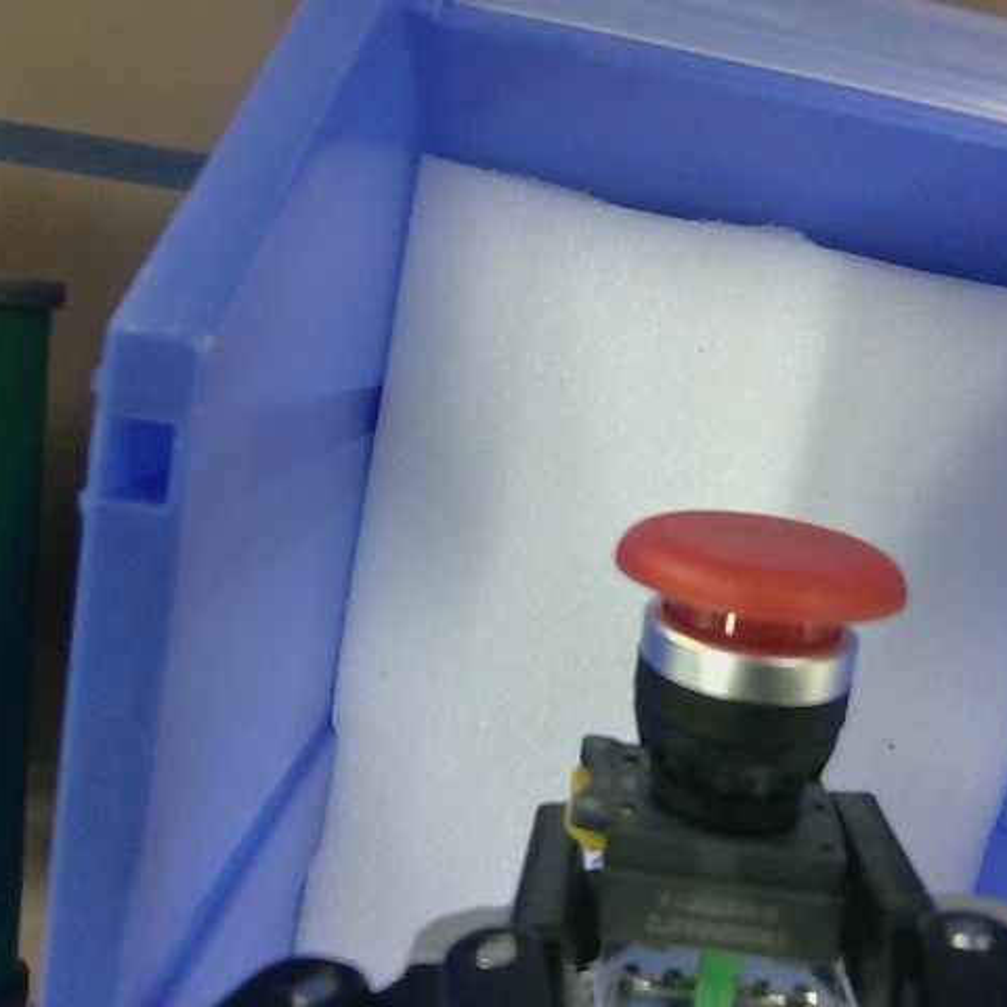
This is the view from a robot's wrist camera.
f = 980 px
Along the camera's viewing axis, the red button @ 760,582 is 0.131 meters out.
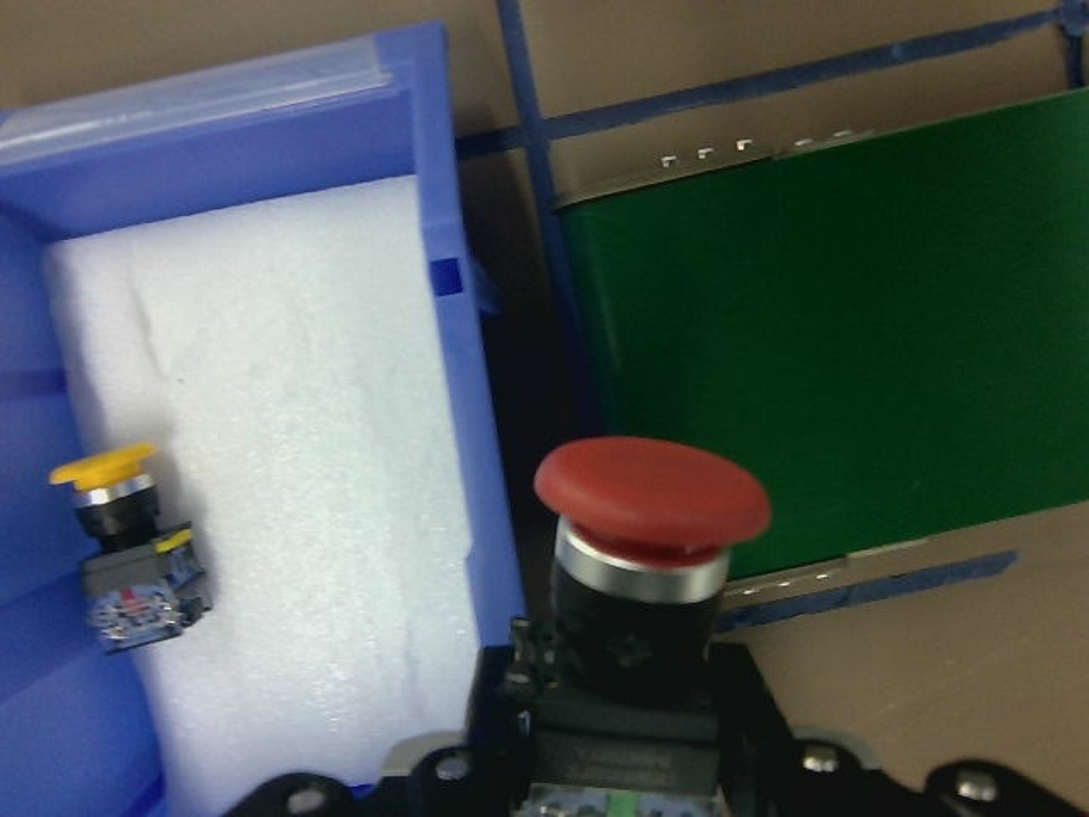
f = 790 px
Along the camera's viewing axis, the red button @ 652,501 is 0.133 meters out.
